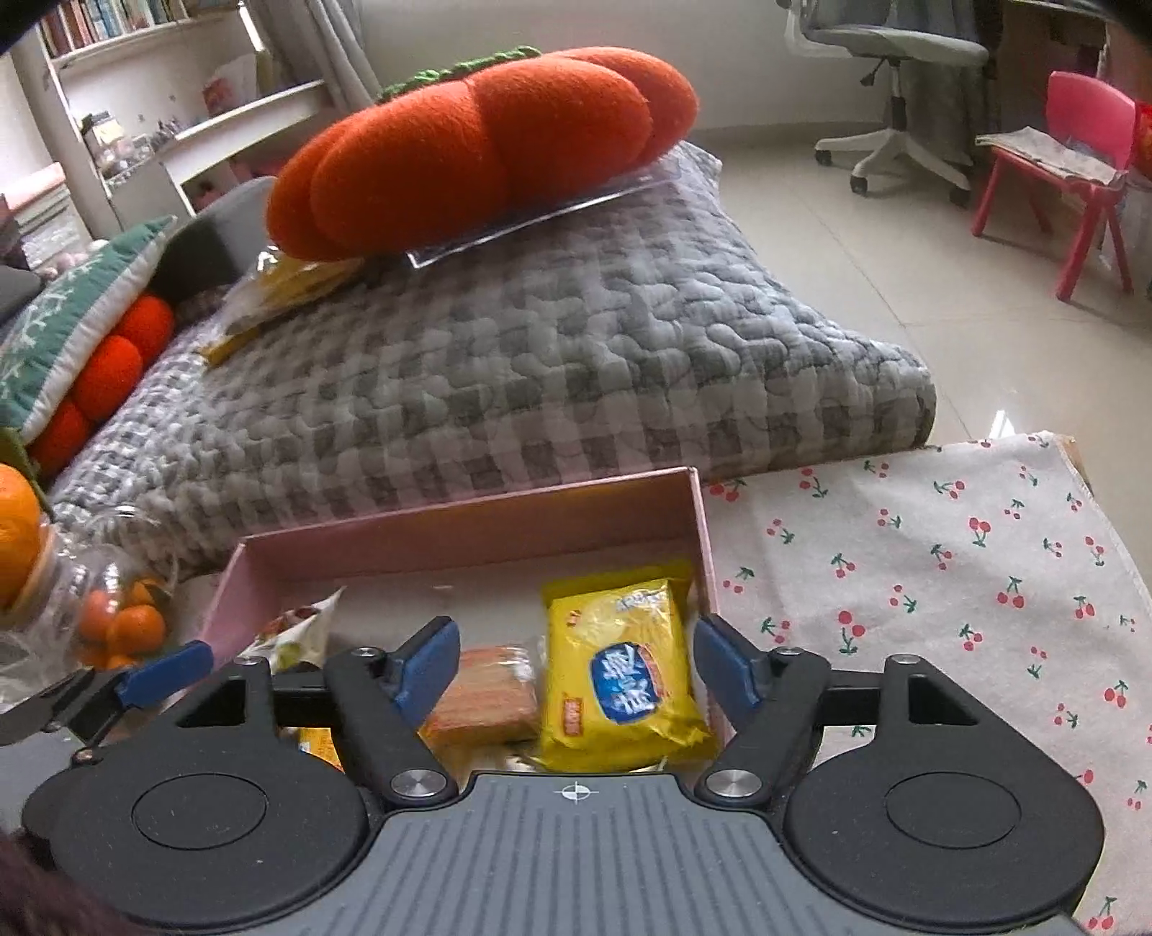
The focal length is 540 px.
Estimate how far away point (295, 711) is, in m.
0.076
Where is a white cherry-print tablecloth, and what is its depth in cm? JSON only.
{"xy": [937, 577], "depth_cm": 19.4}
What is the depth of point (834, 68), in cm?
128.6
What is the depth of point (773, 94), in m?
1.416
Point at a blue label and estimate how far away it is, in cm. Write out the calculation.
Position in the image: (623, 670)
Edge pixels: (594, 697), (652, 670)
Span in the image = √((652 - 594)² + (697 - 670)²) = 64 px
Actual span ≈ 2.3 cm
Distance = focal length · actual span / span in the image = 540 · 2.3 / 64 = 19.4 cm
